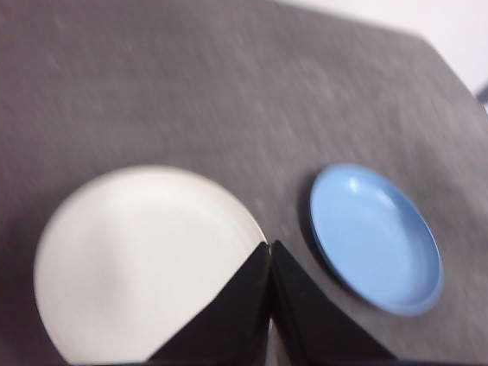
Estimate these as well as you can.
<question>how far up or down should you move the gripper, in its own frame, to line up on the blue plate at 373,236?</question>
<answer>down 20.2 cm</answer>
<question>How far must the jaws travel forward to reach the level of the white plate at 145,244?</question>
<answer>about 20.3 cm</answer>
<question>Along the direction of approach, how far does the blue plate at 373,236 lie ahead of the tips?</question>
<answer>about 33.7 cm</answer>
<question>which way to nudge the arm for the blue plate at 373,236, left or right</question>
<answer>right</answer>
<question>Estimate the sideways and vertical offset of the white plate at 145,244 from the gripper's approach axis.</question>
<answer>left 11.6 cm, down 12.8 cm</answer>
